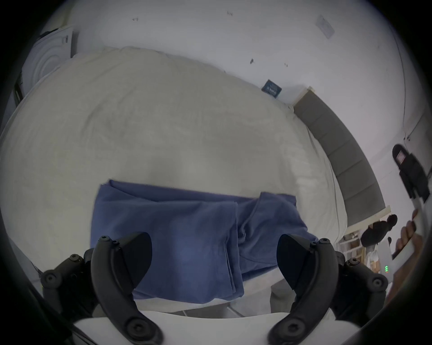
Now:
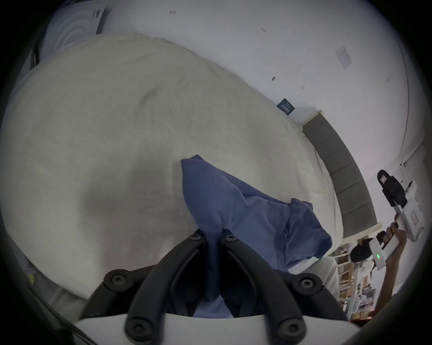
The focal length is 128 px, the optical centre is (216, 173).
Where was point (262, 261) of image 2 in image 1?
on the gripper
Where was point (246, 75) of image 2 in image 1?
[221, 62]
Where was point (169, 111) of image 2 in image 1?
[109, 126]
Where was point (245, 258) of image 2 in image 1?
on the gripper
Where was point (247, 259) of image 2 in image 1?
on the gripper
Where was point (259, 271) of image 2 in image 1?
on the gripper
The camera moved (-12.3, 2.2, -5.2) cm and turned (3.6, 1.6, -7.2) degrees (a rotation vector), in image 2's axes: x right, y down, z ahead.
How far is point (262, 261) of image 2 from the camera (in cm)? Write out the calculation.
In image 1: it moves with the camera, so can't triangulate
Depth by eye ≈ 6.0 cm
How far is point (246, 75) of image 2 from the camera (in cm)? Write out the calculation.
In image 1: (221, 62)
Lens distortion: too large to triangulate
Depth by eye ≈ 80.0 cm
